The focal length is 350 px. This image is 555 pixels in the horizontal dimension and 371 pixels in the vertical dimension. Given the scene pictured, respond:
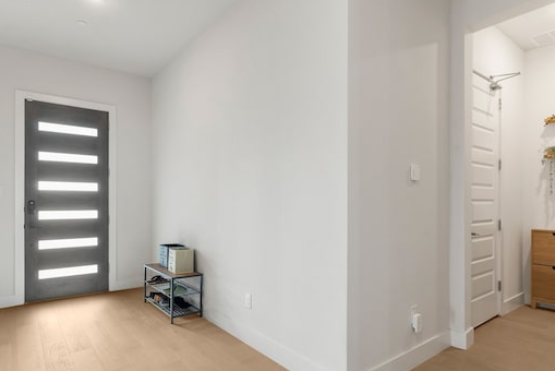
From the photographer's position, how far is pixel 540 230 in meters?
3.86

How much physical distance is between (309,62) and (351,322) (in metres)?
1.71

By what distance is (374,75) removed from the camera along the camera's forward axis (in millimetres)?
2310

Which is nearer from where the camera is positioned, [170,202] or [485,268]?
[485,268]

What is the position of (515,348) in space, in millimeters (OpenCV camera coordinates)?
(1947, 1339, 2794)

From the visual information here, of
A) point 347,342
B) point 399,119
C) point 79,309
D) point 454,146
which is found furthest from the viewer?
point 79,309

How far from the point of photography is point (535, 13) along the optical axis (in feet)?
11.6

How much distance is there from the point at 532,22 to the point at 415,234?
2799mm

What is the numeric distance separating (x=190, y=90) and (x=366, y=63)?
2.35m

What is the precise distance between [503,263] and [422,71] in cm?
242

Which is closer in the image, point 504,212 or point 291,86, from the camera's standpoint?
point 291,86

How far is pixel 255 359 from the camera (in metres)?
2.59

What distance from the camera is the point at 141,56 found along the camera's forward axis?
4335 mm

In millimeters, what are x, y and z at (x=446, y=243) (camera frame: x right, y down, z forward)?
(1409, 491, 2888)

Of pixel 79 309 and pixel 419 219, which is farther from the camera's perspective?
pixel 79 309

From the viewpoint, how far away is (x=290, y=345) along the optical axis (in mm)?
2450

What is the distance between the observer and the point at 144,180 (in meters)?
4.93

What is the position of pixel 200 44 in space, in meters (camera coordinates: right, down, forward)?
(-0.83, -1.50, 3.80)

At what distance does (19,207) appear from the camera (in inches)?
158

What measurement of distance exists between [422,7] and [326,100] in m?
1.23

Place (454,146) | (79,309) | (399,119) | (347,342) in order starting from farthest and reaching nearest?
(79,309) → (454,146) → (399,119) → (347,342)

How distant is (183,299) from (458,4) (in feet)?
12.7

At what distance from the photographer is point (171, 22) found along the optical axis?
140 inches
